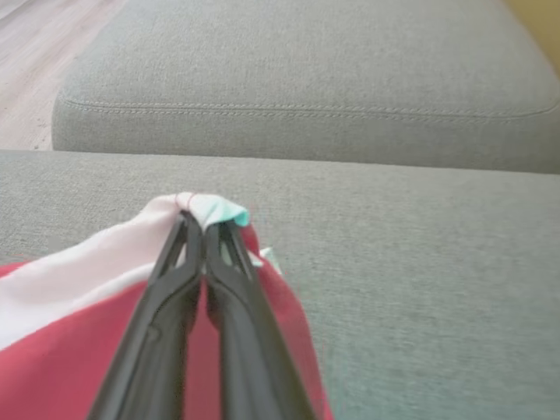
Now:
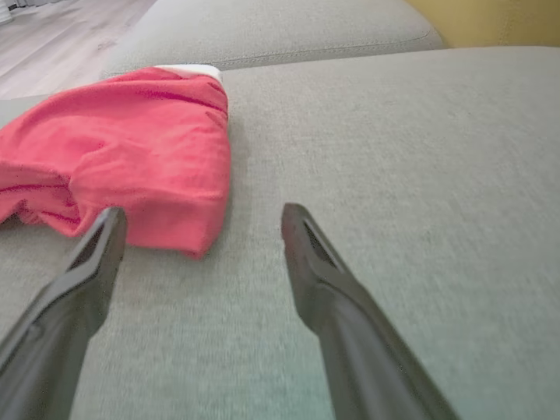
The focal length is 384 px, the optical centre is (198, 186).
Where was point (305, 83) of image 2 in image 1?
[343, 316]
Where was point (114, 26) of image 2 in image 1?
out of view
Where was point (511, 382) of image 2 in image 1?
out of view
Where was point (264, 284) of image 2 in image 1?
out of view
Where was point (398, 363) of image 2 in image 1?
on the gripper
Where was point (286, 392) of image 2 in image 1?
out of view
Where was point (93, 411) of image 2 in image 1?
out of view
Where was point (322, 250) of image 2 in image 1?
on the gripper
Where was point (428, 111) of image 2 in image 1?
out of view
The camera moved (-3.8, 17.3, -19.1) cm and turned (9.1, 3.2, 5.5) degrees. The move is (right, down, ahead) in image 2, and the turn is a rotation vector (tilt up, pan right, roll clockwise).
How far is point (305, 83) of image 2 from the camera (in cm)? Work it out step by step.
In image 1: (343, 316)
Lens distortion: small
Without the rotation = (343, 316) rotated by (-9.1, -3.2, -5.5) degrees = (343, 370)
Shift in y = 370 − 83 = 287 px
Pixels from centre = 370 − 186 = 184 px
Depth = (focal length × move down − pixels from centre × move ahead) / shift = (384 × 17.3 − 184 × (-19.1)) / 287 = (6643.2 − (-3514.4)) / 287 = 10157.6 / 287 = 35.4 cm
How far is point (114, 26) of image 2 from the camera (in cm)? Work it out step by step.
In image 1: out of view, so can't triangulate
Estimated depth ≈ 240.2 cm
